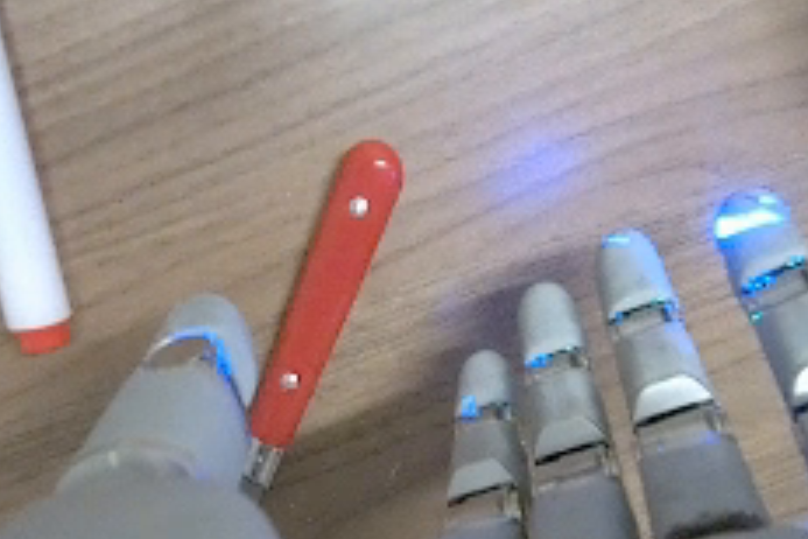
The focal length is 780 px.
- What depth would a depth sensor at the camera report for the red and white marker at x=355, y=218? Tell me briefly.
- 8.3 inches or so.
